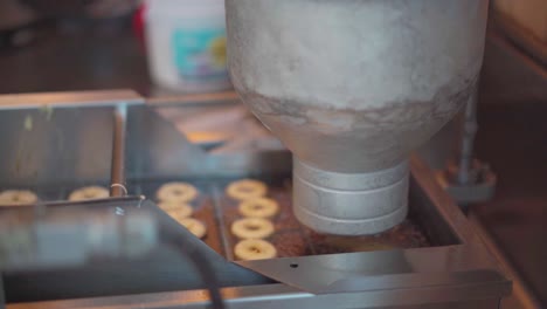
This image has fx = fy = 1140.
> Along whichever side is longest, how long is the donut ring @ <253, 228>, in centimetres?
About 4.5 centimetres.
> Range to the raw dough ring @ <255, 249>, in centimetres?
About 120.1 centimetres.
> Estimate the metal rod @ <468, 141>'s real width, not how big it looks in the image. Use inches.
About 0.5 inches.
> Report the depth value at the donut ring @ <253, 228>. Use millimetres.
About 1262 millimetres.
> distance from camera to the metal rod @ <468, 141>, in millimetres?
About 1306 millimetres.
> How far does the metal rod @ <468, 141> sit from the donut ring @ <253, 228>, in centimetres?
About 26.8 centimetres.
